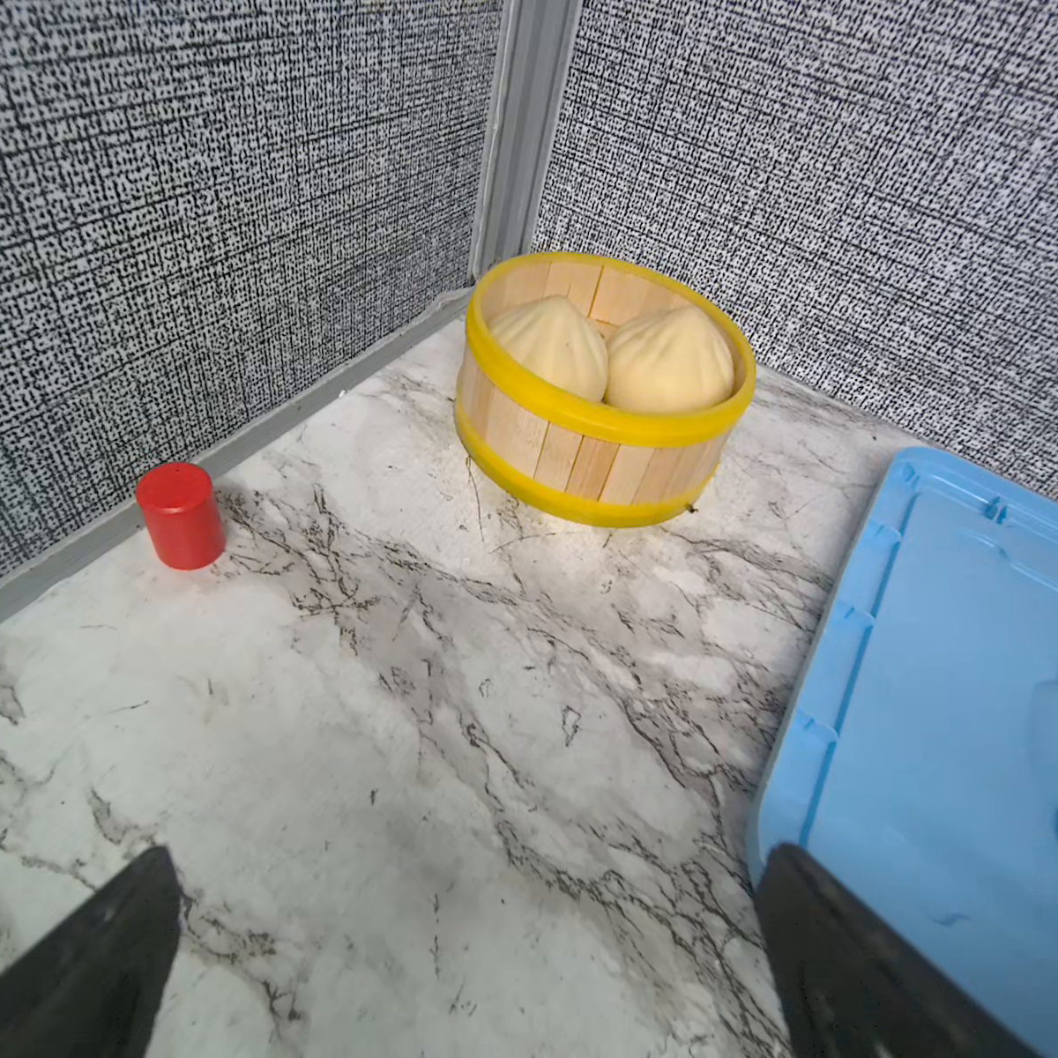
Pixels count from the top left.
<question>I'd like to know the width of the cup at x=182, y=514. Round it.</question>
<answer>Looks like 3 centimeters.</answer>
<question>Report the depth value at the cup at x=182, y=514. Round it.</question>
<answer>It's 24 centimeters away.</answer>
